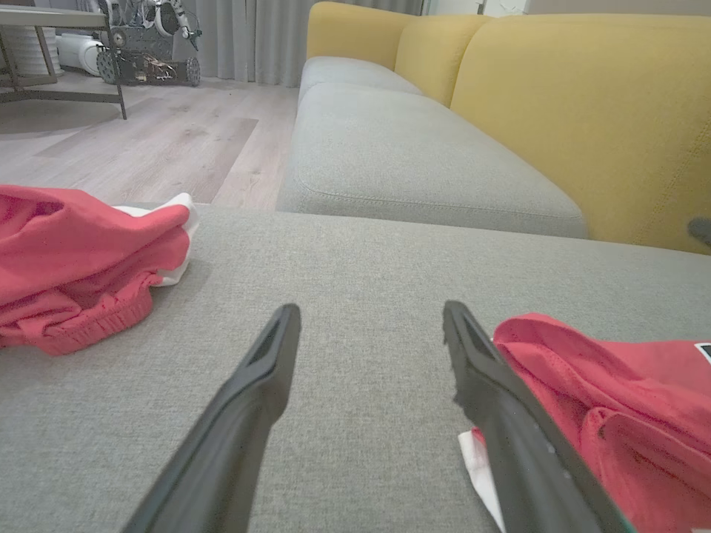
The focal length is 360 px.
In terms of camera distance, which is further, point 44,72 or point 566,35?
point 44,72

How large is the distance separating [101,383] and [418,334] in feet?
0.633

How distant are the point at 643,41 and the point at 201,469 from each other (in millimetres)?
921

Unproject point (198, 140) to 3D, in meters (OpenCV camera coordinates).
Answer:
(-0.751, -0.607, 1.782)

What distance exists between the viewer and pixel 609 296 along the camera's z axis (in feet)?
1.045

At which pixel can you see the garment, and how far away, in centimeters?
[635, 400], 15.6 centimeters

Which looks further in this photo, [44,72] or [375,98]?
[44,72]

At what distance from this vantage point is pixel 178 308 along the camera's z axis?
0.254 m

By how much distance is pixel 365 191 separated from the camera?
1.922ft

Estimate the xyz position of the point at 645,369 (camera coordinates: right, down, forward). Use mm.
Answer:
(170, 60, 199)

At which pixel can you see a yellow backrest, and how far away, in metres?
[635, 111], 0.625 metres

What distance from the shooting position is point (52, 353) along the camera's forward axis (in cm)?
20.9

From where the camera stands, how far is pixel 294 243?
34.6 centimetres

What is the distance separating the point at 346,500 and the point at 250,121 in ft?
7.683

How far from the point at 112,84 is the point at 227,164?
1.812 m

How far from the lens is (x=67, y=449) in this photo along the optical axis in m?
0.168

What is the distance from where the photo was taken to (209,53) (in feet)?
10.720

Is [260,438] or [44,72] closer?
[260,438]

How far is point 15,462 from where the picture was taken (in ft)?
0.527
